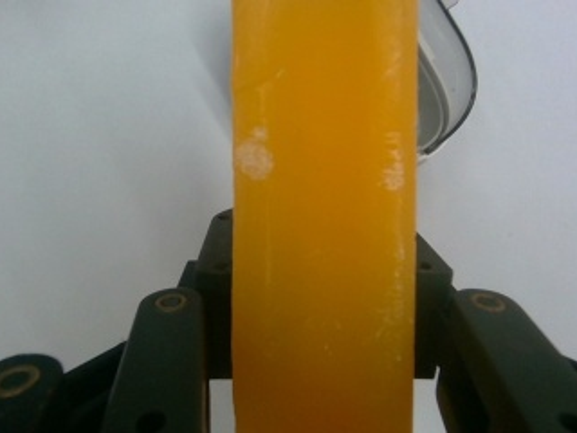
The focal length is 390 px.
Prompt: Between the dish at pixel 451,85 and the spot at pixel 354,152, what's closest to the camera?
Response: The spot at pixel 354,152.

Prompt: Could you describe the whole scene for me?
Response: A long, smooth orange bar with a few pale scuffs runs down the middle of the view, close to the camera. Dark gripper parts with round joints sit on either side behind it. Part of a clear or greyish container with a rounded edge peeks out at the upper right, against a plain whitish surface.

Prompt: please estimate depth for the orange bar at pixel 323,163
Measure in meters.
Response: 0.068 meters.

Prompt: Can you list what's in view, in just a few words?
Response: Orange bar, dark gripper, clear container, white surface.

Prompt: In this picture, how far from the camera is the spot at pixel 525,62 (meters)?
Response: 0.253 meters.

Prompt: So how far is the dish at pixel 451,85 from the spot at pixel 247,266 (meters)?
Response: 0.162 meters.

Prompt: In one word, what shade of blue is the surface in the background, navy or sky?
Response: White

